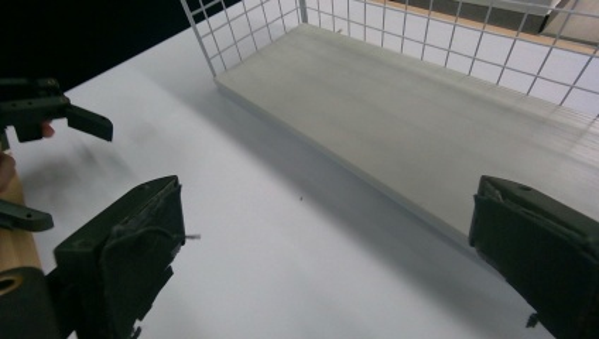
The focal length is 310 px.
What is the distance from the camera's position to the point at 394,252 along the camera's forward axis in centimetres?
21.5

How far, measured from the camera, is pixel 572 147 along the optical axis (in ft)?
0.738

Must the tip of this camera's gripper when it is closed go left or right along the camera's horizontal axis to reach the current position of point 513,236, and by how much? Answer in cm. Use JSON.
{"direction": "right", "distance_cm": 4.3}

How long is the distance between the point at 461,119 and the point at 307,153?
0.135 m

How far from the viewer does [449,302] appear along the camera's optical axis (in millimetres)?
189

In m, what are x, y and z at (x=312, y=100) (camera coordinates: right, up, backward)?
(0.014, 0.068, -0.307)

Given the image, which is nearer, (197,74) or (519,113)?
(519,113)

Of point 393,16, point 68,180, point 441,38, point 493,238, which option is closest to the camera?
point 493,238

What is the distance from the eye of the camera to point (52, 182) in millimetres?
316

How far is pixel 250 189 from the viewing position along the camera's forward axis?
0.886ft

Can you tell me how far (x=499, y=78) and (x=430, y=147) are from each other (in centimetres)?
10.7

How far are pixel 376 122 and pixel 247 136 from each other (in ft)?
0.419

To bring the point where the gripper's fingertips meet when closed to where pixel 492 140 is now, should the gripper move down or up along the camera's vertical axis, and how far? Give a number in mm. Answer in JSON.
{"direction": "up", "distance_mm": 29}

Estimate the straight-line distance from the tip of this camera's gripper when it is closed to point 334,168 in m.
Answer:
0.159

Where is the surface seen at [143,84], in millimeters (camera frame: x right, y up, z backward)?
(-210, 115, -413)

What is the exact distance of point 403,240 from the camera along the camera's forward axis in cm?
21.9

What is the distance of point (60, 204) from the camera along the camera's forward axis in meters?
0.296

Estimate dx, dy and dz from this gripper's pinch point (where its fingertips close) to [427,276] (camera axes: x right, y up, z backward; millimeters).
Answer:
(76, -64, -89)

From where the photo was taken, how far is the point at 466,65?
0.319 metres

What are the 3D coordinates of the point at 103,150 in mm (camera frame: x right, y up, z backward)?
(-215, 21, -336)

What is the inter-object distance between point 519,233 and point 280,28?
430 mm

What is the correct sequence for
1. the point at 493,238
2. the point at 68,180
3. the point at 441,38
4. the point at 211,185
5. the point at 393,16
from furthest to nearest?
1. the point at 393,16
2. the point at 441,38
3. the point at 68,180
4. the point at 211,185
5. the point at 493,238

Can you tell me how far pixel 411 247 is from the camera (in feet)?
0.703

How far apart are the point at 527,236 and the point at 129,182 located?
0.318 metres

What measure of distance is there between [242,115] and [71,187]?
0.187 metres

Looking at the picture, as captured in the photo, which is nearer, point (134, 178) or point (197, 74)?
point (134, 178)

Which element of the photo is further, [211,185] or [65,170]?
[65,170]
